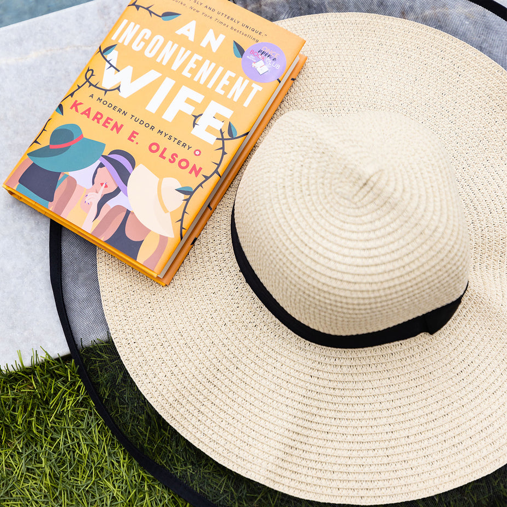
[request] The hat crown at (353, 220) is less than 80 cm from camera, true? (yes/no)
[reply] Yes
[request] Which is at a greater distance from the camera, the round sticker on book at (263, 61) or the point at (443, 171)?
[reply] The round sticker on book at (263, 61)
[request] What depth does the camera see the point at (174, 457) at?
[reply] 61.3 cm
